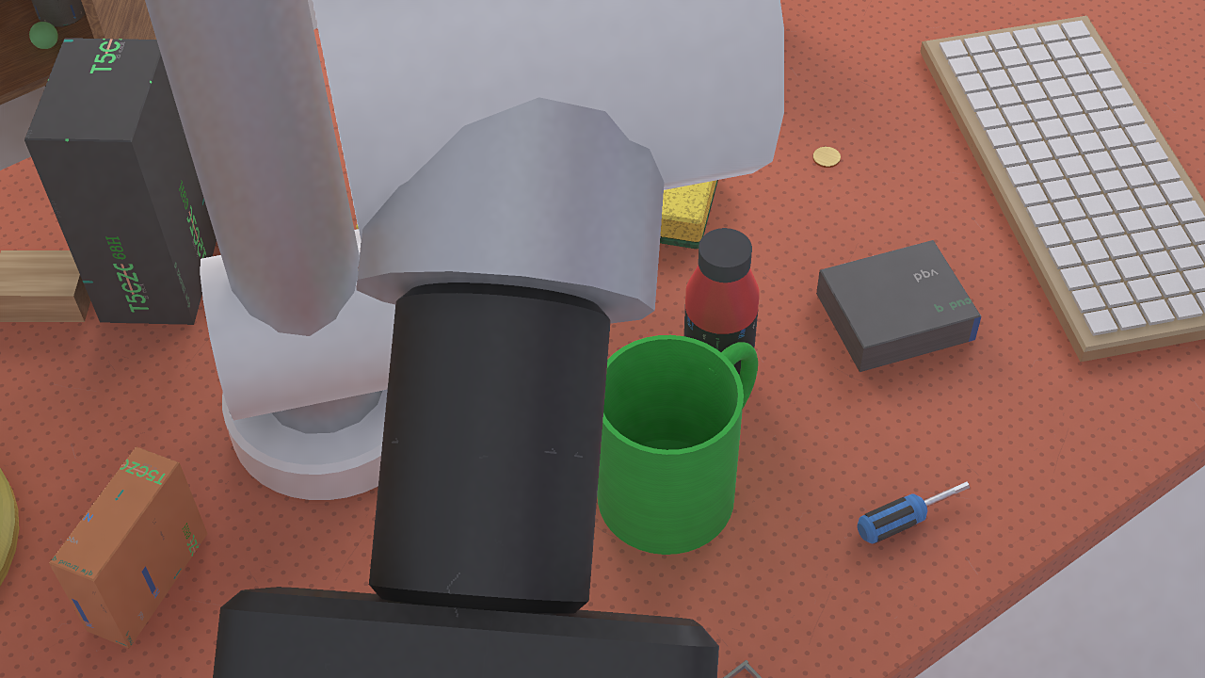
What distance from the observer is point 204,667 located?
34.11 inches

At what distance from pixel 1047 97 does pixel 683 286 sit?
1.018ft

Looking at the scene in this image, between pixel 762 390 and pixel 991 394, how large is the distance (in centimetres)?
14.2

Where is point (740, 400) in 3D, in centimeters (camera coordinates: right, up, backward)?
(7.4, -3.3, -85.0)

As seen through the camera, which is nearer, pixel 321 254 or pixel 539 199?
pixel 539 199

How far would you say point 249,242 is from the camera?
800 millimetres

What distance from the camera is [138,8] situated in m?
2.145

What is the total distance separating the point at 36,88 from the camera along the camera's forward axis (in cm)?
241.4

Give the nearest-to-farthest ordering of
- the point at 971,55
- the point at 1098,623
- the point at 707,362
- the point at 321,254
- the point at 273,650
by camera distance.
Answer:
the point at 273,650
the point at 321,254
the point at 707,362
the point at 971,55
the point at 1098,623

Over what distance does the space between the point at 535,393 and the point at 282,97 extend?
0.424 m

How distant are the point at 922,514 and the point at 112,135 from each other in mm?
511

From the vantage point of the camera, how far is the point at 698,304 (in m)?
0.905

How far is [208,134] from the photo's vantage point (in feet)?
2.454

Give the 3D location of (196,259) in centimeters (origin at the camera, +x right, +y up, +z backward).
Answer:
(-26.3, 5.2, -102.1)

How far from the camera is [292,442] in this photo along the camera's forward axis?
3.012ft

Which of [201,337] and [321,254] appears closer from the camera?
[321,254]

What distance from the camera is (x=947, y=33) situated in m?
1.189
